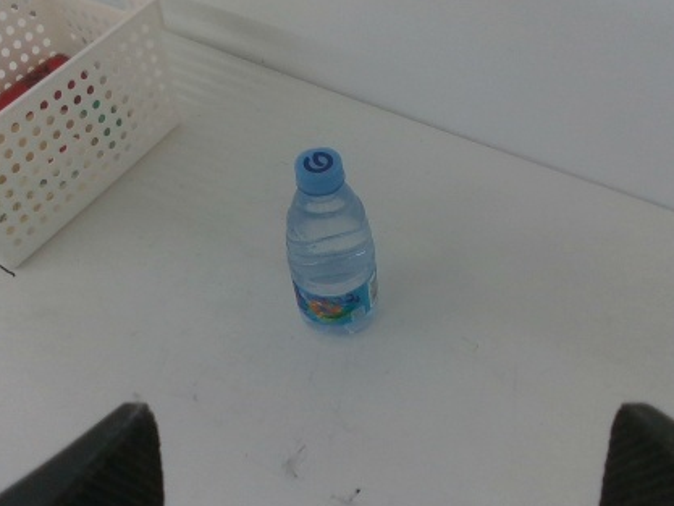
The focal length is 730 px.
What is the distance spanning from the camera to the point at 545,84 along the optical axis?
651mm

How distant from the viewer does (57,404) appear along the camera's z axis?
562 millimetres

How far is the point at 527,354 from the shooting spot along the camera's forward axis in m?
0.566

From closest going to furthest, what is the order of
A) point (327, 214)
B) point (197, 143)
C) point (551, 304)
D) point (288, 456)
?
point (327, 214)
point (288, 456)
point (551, 304)
point (197, 143)

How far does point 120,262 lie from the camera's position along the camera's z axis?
2.123 feet

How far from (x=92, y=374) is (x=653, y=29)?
50.5 centimetres

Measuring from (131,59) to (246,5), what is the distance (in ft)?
0.689

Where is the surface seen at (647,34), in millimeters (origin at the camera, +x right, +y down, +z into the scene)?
(236, -166, 560)

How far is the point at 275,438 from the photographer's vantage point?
0.532 meters

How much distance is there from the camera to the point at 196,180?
2.312ft

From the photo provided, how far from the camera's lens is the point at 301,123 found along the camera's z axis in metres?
0.743

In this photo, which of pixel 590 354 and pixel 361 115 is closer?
pixel 590 354

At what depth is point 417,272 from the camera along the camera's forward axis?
2.070ft

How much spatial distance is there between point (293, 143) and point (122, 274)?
0.691 feet

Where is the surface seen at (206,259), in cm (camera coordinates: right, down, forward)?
(-11.5, 0.6, 64.3)

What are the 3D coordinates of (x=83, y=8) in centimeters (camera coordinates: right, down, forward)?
(-24.9, -24.0, 72.8)

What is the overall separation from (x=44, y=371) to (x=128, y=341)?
6.7 centimetres

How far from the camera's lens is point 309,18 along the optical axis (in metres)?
0.772

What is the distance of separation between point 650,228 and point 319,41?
0.387m

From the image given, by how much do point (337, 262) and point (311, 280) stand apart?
0.082 feet

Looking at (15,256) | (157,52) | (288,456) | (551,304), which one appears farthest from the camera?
(157,52)

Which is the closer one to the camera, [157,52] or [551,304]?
[551,304]

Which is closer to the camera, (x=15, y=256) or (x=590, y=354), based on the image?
(x=590, y=354)
